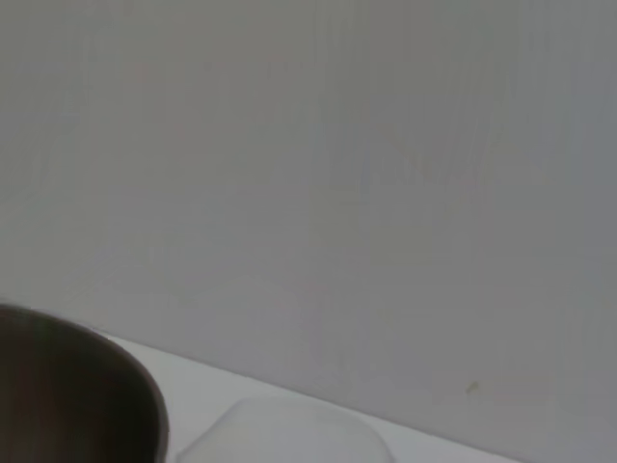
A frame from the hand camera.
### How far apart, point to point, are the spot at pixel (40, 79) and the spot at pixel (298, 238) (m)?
0.238

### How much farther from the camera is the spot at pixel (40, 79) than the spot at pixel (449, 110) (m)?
0.109

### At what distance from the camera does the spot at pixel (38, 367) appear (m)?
0.236

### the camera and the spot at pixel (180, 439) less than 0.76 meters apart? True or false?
True.

